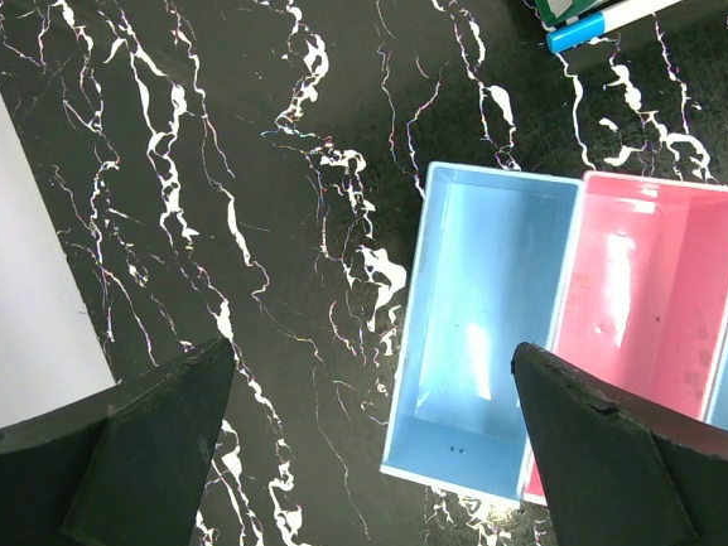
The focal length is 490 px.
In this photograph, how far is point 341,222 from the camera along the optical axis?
1.108 ft

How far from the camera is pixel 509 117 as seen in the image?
0.305m

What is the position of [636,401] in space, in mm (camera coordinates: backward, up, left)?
(-95, -26, -55)

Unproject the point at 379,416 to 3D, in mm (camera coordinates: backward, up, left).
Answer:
(-342, -101, -11)

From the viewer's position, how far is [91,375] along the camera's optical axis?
0.399 metres

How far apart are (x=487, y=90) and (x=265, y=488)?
32.2 centimetres

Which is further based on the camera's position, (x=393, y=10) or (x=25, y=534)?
(x=393, y=10)

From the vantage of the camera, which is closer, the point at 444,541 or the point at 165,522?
the point at 165,522

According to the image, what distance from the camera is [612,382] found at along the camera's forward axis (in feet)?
0.975

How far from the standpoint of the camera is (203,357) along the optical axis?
126mm

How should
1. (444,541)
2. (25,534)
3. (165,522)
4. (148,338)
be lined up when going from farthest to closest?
(148,338) > (444,541) > (165,522) > (25,534)

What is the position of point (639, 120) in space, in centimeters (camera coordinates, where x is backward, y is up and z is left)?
(-28.7, 9.1, -16.3)

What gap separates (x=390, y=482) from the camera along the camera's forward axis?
34.4 centimetres

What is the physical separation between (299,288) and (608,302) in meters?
0.203

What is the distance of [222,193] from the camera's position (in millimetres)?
358

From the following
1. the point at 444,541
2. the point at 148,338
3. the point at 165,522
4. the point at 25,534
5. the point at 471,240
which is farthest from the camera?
the point at 148,338

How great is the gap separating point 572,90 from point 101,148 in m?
0.336

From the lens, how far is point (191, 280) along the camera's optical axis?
370mm

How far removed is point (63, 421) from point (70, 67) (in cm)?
38.8

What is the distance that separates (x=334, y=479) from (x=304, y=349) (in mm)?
98

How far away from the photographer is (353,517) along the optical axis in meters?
0.353

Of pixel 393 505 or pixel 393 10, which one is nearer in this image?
pixel 393 10

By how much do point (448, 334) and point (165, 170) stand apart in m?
0.237
